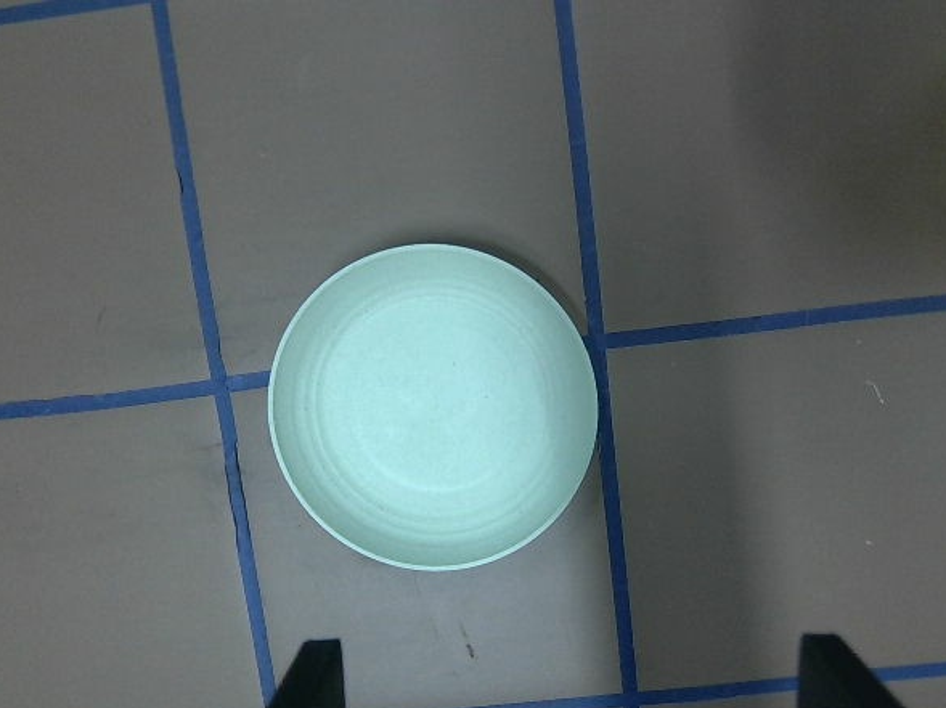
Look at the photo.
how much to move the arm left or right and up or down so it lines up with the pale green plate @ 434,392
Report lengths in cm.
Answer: left: 6.0 cm / up: 2.1 cm
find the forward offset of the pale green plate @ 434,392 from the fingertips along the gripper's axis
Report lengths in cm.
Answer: 31.8 cm
